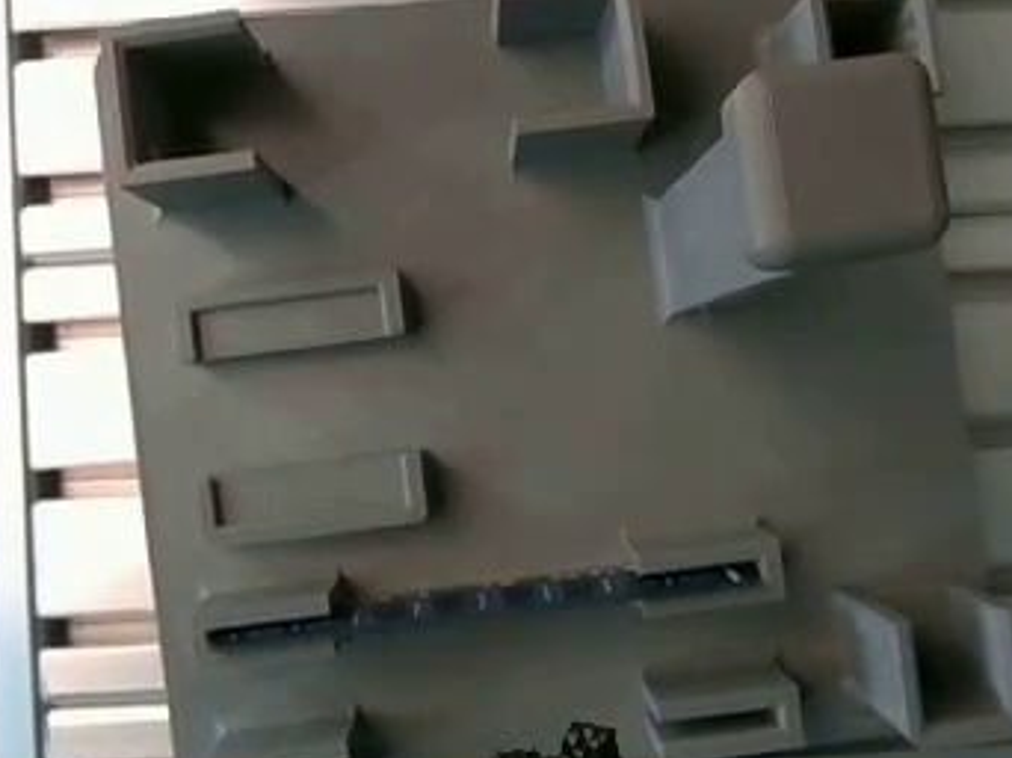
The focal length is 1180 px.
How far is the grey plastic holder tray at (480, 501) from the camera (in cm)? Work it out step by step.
Real size ≈ 21.6 cm
Edges: (138, 427), (952, 335)
Size in pixels = √((952 - 138)² + (427 - 335)²) = 819 px
Depth = focal length × real size / size in pixels = 1180 × 21.6 / 819 = 31.1 cm
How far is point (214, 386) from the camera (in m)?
0.307
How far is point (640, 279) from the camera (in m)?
0.307
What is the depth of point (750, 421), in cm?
30.7
